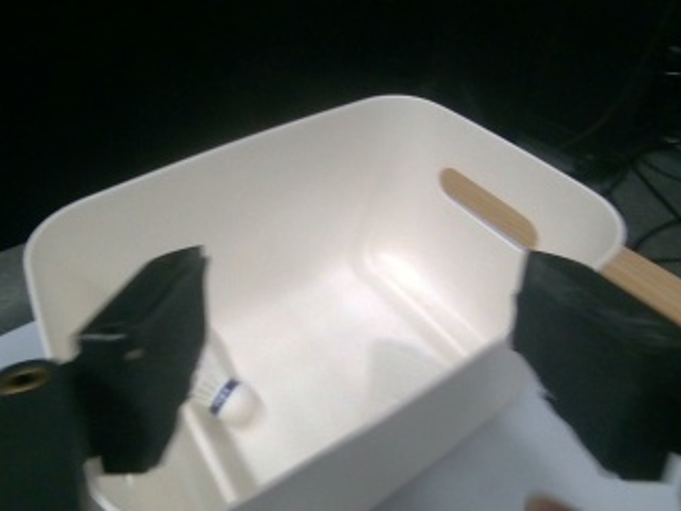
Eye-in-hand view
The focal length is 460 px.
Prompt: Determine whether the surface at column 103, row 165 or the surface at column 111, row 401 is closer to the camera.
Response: the surface at column 111, row 401

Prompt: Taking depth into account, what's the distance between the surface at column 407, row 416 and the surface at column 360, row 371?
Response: ~16.2 centimetres

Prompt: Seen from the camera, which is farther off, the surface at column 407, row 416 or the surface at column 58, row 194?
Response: the surface at column 58, row 194

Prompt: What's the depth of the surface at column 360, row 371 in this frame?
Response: ~33.3 centimetres

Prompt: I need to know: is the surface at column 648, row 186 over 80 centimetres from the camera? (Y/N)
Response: Y

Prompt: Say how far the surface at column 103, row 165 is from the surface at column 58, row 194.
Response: ~13.3 centimetres

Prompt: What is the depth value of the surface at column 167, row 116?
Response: ~111.9 centimetres

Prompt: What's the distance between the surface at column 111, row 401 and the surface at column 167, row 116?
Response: ~118.8 centimetres

